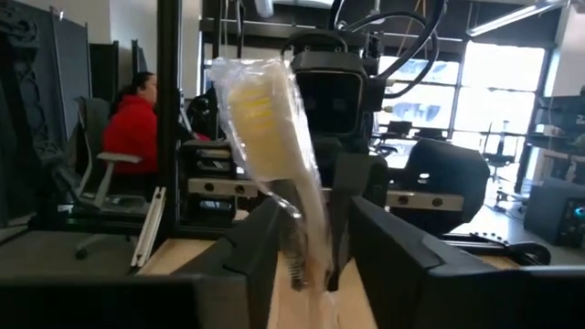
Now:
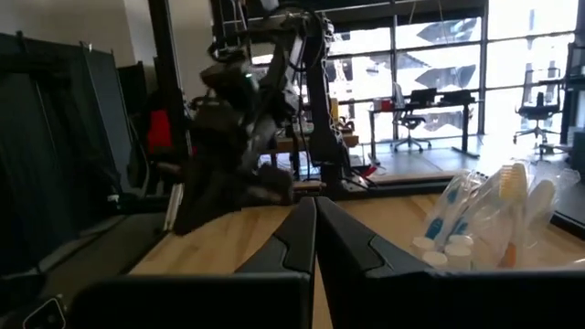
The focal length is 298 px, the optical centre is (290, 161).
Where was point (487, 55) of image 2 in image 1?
[458, 99]
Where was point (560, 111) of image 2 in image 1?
[516, 162]
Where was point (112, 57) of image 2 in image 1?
[86, 30]
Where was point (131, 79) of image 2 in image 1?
[103, 58]
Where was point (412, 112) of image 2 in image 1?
[385, 141]
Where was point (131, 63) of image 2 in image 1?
[105, 41]
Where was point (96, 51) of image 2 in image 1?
[67, 21]
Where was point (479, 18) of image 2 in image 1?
[456, 64]
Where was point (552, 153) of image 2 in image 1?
[506, 199]
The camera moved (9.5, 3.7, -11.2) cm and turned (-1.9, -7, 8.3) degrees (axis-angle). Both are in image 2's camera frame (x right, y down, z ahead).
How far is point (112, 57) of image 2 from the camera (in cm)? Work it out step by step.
In image 1: (86, 30)
Lens distortion: small
Without the rotation = (86, 30) rotated by (1.9, 7, -8.3) degrees = (117, 55)
Disparity in x = 117 − 112 = 5 px, too small to triangulate
Depth ≈ 316.7 cm
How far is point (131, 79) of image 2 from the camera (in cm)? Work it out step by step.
In image 1: (103, 58)
Lens distortion: small
Without the rotation = (103, 58) rotated by (1.9, 7, -8.3) degrees = (136, 78)
Disparity in x = 136 − 131 = 5 px, too small to triangulate
Depth ≈ 341.1 cm
